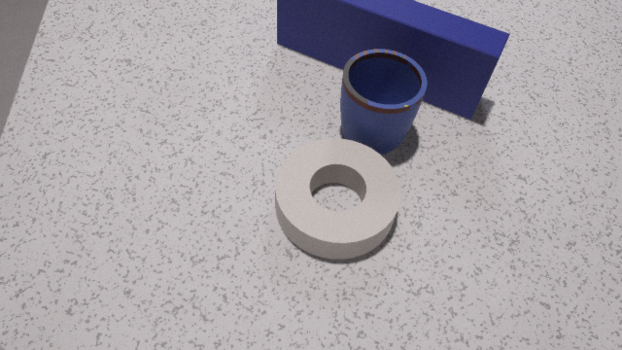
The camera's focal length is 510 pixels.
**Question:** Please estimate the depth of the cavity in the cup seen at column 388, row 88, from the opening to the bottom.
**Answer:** 4.3 centimetres

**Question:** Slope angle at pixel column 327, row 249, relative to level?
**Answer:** 90 deg

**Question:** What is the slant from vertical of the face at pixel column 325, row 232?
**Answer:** 90 deg

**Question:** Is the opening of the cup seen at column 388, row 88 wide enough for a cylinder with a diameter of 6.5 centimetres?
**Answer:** No

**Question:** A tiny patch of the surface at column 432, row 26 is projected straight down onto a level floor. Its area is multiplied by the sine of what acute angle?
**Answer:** 89 deg

